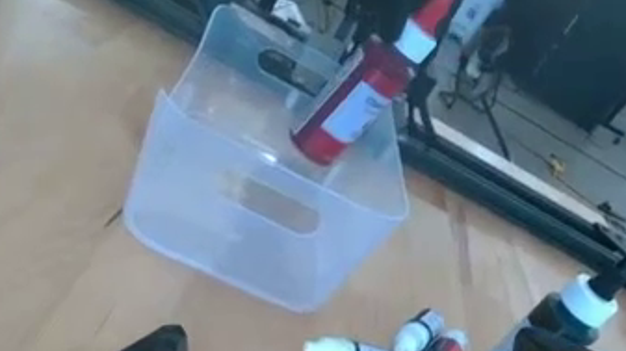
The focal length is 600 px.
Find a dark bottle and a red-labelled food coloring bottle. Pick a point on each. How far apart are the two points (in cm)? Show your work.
Dark bottle: pixel (573, 311), depth ≈ 32.0 cm
Red-labelled food coloring bottle: pixel (370, 80), depth ≈ 34.4 cm
Difference in the image plane ≈ 16.9 cm
Depth difference = 34.4 - 32.0 = 2.4 cm
Straight-line distance = sqrt(difference in the image plane^2 + depth difference^2) = sqrt(16.9^2 + 2.4^2) = 17.1 cm
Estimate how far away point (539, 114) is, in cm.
441.3
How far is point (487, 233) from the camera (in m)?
0.566
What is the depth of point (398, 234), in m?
0.475
